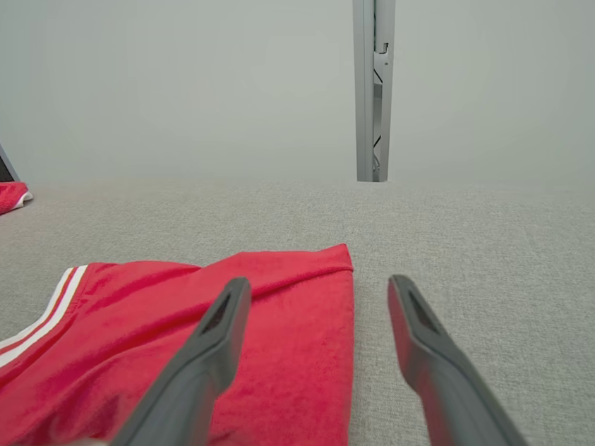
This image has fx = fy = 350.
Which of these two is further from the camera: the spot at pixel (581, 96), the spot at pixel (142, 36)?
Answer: I think the spot at pixel (142, 36).
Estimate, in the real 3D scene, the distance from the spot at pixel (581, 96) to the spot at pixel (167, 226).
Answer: About 0.706 meters, straight-line.
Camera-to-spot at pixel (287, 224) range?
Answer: Around 0.360 meters.
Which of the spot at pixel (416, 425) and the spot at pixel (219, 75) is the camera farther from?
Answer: The spot at pixel (219, 75), it's more distant.
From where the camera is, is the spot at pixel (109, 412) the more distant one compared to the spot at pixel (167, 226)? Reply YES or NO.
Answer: NO
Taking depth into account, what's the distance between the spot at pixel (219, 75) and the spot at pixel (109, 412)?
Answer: My estimate is 0.708 meters.
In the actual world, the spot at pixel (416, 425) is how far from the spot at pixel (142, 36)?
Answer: approx 0.849 meters
